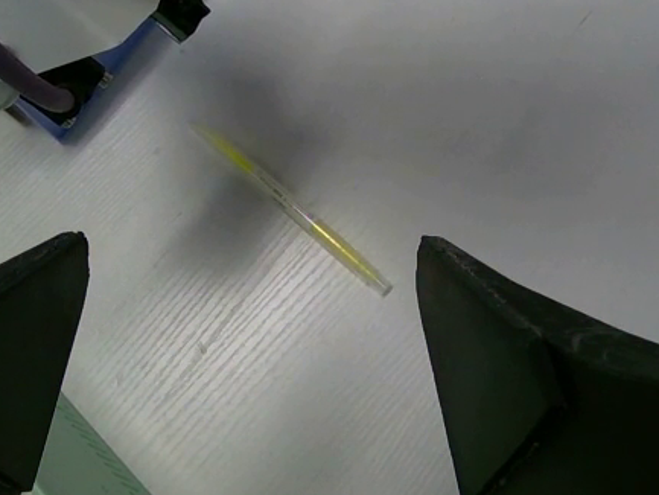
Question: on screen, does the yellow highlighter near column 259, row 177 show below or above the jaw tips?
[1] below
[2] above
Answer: 2

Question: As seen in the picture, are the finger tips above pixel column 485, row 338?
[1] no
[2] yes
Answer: 2

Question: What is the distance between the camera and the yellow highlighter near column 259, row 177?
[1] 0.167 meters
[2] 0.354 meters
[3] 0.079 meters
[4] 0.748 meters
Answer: 2

